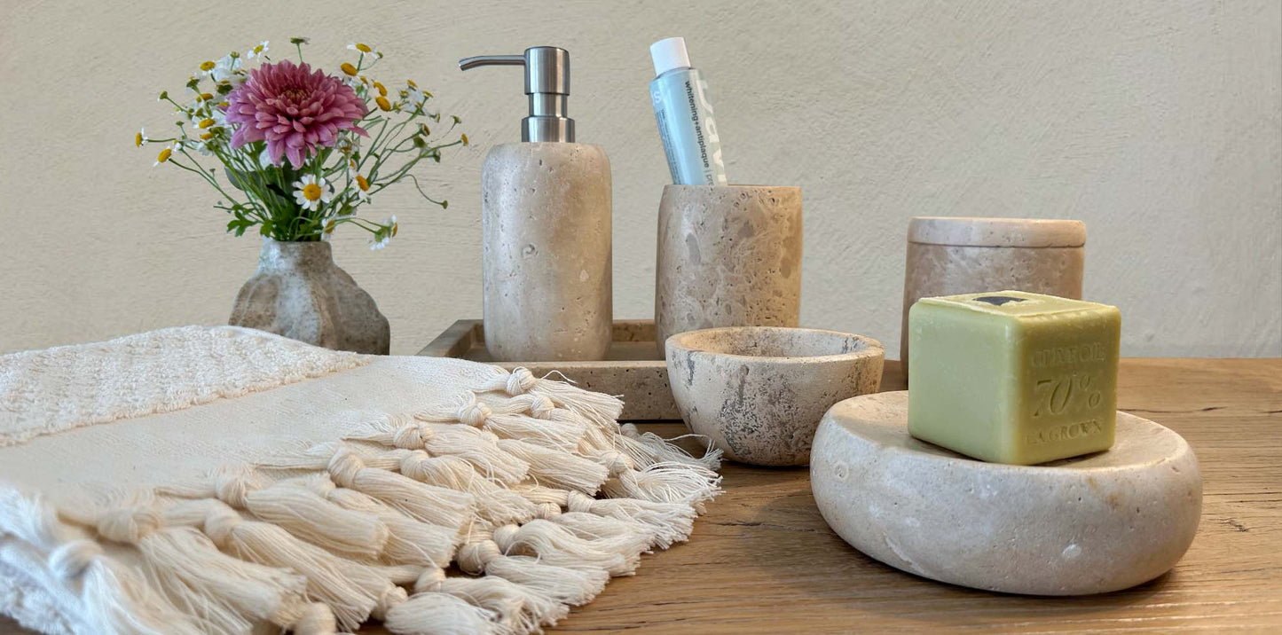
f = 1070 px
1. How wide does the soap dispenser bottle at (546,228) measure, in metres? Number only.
0.069
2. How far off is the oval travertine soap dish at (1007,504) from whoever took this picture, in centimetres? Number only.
37.1
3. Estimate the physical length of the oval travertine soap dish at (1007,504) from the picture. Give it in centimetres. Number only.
13.7
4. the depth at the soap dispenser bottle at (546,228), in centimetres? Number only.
58.0
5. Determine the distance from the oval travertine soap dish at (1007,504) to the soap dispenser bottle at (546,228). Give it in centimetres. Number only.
29.7
